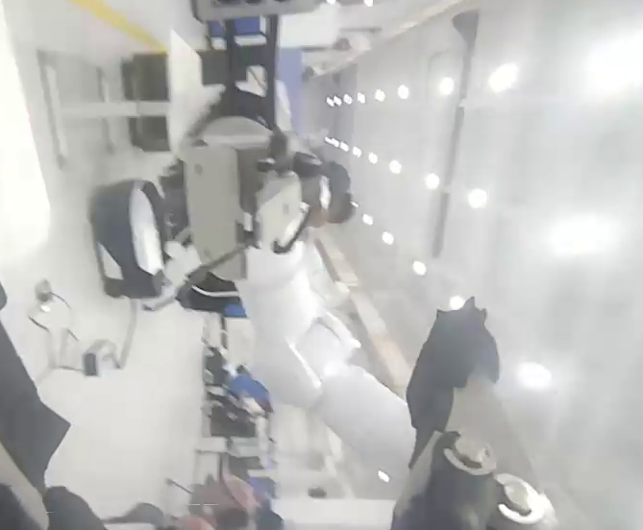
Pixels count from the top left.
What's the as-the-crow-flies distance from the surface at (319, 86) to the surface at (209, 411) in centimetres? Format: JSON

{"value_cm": 531}

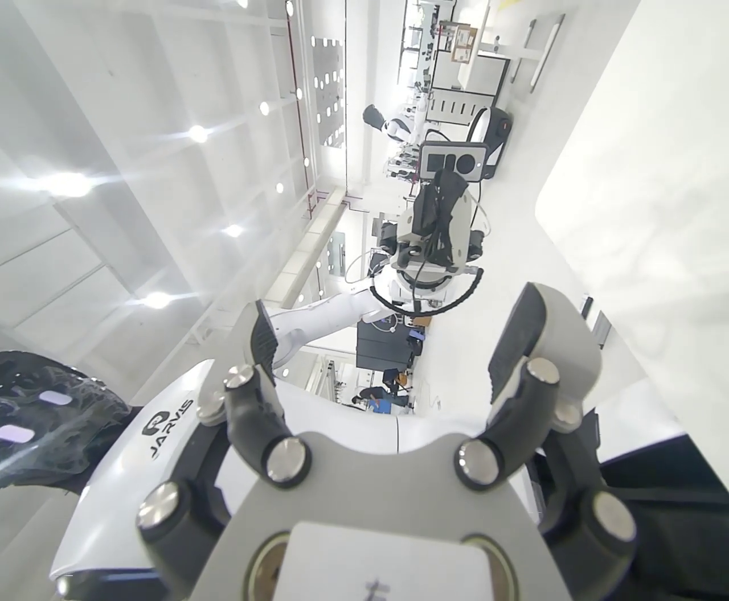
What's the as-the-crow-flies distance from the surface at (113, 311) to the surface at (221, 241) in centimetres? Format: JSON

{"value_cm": 195}

